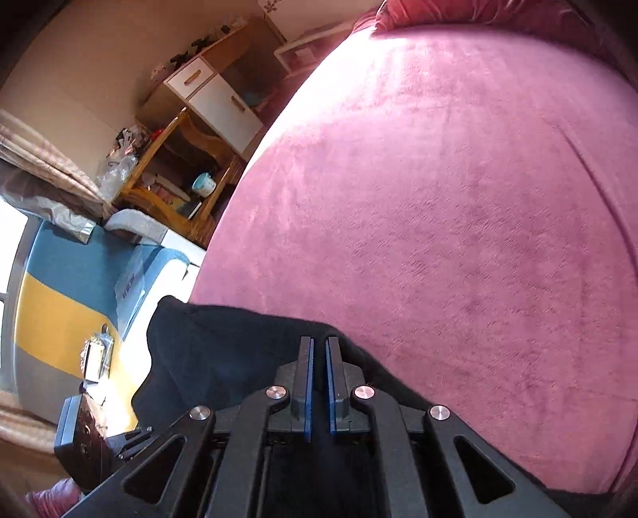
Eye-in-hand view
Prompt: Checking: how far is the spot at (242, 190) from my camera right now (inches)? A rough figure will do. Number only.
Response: 14

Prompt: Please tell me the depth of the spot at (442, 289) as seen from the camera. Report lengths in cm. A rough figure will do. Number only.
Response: 16

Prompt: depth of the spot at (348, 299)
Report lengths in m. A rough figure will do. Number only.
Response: 0.19

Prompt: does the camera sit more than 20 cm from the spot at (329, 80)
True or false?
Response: True

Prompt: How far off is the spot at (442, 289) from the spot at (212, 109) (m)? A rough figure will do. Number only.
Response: 1.35

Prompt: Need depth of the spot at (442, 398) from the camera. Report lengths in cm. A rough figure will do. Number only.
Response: 13

